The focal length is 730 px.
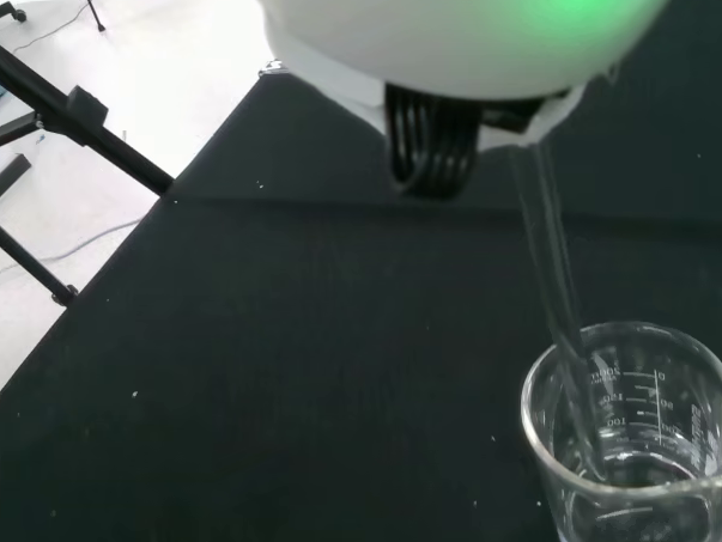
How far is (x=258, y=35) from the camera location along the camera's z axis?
98.94 inches

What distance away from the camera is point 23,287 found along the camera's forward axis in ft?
6.154

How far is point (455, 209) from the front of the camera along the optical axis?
48.0cm

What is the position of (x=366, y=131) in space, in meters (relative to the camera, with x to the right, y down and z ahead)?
(0.005, -0.111, 0.575)

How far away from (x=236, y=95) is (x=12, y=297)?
88.4 centimetres

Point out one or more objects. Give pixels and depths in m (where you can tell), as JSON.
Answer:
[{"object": "beaker", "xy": [635, 449]}, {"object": "rod", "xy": [551, 259], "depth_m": 0.424}]

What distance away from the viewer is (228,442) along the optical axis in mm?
403

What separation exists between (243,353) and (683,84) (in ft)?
1.132

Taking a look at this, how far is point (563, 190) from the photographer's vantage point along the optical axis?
0.463 m

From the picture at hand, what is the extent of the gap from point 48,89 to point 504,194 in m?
0.353

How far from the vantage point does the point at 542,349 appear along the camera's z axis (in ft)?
1.258

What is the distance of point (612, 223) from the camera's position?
43.1 cm

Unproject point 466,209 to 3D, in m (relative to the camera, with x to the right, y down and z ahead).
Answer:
(0.069, -0.040, 0.477)

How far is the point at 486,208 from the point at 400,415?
160 mm

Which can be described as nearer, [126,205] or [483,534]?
[483,534]

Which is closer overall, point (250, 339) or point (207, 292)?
point (250, 339)

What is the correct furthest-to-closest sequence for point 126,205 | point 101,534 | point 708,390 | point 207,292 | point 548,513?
point 126,205, point 207,292, point 101,534, point 548,513, point 708,390

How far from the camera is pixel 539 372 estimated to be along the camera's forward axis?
0.259 metres
